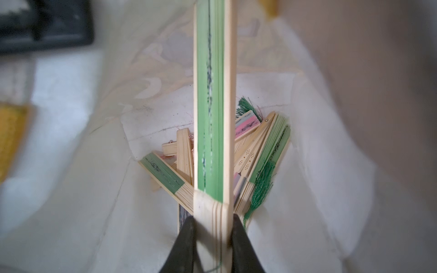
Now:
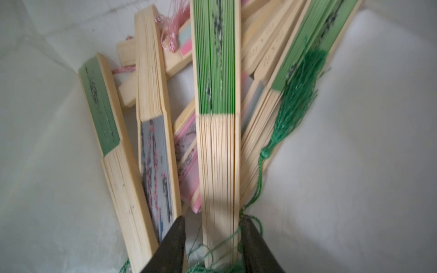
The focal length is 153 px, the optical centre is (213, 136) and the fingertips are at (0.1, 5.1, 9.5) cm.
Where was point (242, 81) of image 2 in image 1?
[234, 177]
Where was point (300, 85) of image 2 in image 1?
[262, 181]
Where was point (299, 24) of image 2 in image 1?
[261, 150]
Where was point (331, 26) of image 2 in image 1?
[276, 150]
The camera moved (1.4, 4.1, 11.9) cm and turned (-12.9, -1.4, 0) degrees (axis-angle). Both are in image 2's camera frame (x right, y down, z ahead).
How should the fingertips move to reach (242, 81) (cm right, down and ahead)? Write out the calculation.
In image 1: (234, 177)
Lens distortion: small, but non-square pixels can throw off triangulation
Estimated depth ≈ 10.8 cm
Right of the camera ≈ 2.1 cm
Down from the camera ≈ -3.6 cm
From the fingertips = (right, down, depth) - fingertips = (2.1, -3.6, 10.8) - (0.1, 5.1, 9.5) = (2.0, -8.7, 1.3) cm
Between the fingers? no
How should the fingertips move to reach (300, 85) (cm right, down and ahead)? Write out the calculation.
In image 1: (262, 181)
Lens distortion: small, but non-square pixels can throw off triangulation
Estimated depth ≈ 9.9 cm
Right of the camera ≈ 5.6 cm
Down from the camera ≈ -3.1 cm
From the fingertips = (right, down, depth) - fingertips = (5.6, -3.1, 9.9) - (0.1, 5.1, 9.5) = (5.5, -8.2, 0.4) cm
Between the fingers? no
